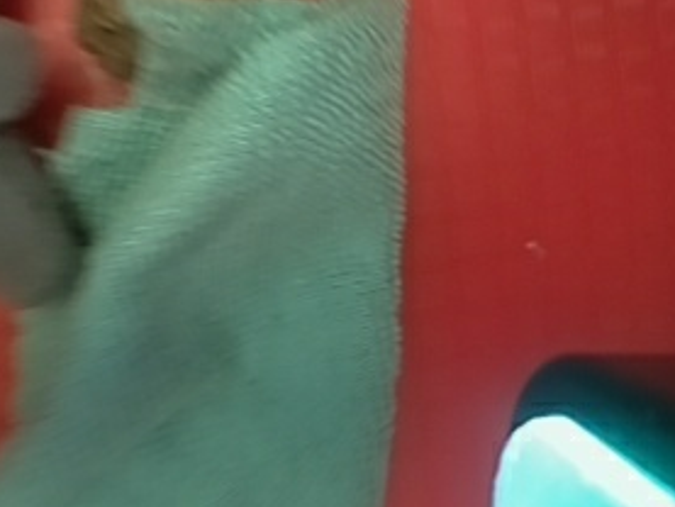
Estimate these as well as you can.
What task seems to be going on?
It looks like a cloth is being handled, perhaps to pick it up or fold it, though the photo doesn't make this certain.

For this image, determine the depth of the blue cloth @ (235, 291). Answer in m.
0.128

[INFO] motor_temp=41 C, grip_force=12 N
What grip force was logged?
The logged grip force was 12 N.

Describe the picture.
A blurry close-up shows a rumpled fabric lying on a flat surface, with rounded grey shapes at the left edge and a dark object with a bright, glowing area at the lower right.

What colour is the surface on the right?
Red

